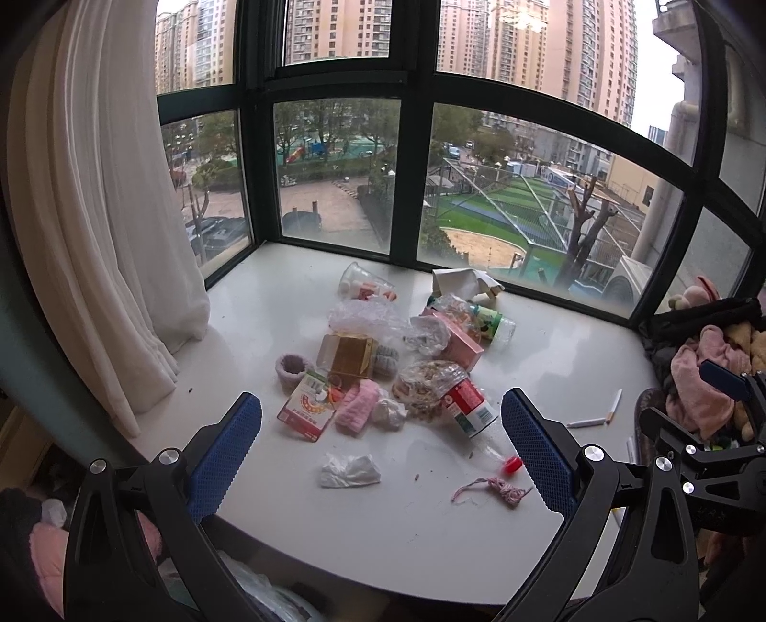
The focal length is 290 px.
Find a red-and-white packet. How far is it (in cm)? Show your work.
Location: (307, 407)
Edges: (292, 393), (331, 418)
Apparent size = sqrt((331 - 292)^2 + (418 - 393)^2) = 46 px
Actual size: about 8.2 cm
Distance = focal length * actual size / apparent size = 290 * 8.2 / 46 = 51.7 cm
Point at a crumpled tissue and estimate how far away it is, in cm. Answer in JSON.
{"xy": [350, 472], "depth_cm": 40.7}
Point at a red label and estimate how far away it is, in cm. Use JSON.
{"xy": [472, 407], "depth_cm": 44.9}
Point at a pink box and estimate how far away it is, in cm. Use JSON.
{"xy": [455, 338], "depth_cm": 58.7}
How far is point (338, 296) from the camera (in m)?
0.776
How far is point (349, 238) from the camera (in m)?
0.925
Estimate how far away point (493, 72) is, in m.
0.487
